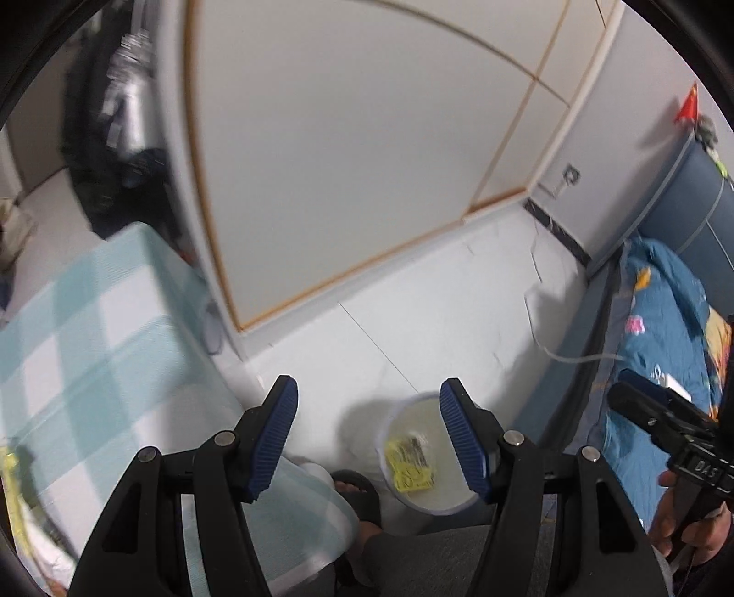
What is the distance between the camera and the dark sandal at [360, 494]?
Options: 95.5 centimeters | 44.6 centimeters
44.6 centimeters

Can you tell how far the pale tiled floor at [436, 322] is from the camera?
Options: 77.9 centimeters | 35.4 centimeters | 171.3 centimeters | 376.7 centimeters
77.9 centimeters

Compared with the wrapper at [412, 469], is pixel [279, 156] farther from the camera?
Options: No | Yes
No

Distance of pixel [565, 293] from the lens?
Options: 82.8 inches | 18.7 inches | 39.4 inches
39.4 inches

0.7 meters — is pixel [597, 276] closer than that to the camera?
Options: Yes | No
No

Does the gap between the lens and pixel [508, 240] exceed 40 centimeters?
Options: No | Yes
Yes

